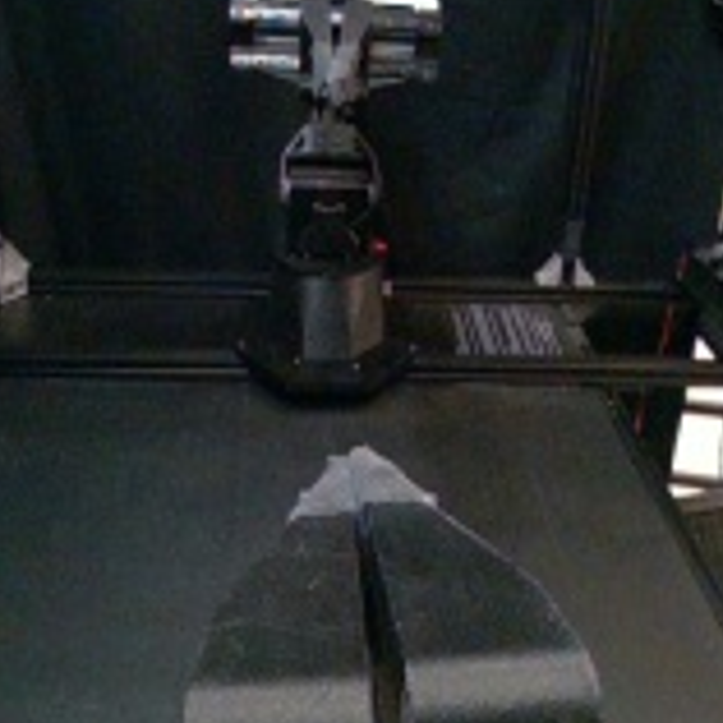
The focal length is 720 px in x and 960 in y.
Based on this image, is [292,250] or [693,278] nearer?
[292,250]

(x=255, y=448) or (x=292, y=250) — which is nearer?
(x=255, y=448)

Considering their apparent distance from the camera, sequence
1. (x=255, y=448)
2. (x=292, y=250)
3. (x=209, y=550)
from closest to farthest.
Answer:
(x=209, y=550)
(x=255, y=448)
(x=292, y=250)

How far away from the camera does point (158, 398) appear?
0.75 metres

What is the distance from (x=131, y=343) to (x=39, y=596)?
326mm

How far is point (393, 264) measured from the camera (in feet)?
3.27

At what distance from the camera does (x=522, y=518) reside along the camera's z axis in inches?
25.74

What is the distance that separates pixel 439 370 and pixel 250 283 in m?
0.28

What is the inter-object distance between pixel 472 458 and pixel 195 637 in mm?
309

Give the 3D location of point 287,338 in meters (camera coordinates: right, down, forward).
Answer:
(-0.082, -0.019, 0.794)

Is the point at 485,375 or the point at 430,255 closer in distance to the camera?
the point at 485,375

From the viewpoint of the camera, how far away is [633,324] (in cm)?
103.4

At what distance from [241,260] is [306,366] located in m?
0.25

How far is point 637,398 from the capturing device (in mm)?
1015

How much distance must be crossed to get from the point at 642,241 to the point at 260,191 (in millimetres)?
528

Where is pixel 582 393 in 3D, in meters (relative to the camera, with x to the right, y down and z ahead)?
(0.246, 0.027, 0.818)

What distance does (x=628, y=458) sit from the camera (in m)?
0.73

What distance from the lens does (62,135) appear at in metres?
0.90

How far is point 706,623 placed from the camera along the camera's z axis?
1.888 ft

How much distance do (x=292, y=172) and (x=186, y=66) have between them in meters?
0.23

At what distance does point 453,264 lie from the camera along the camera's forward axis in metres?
1.00

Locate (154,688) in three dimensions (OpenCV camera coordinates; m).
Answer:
(-0.144, 0.170, 0.490)

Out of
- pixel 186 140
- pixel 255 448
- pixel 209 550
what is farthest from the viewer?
pixel 186 140
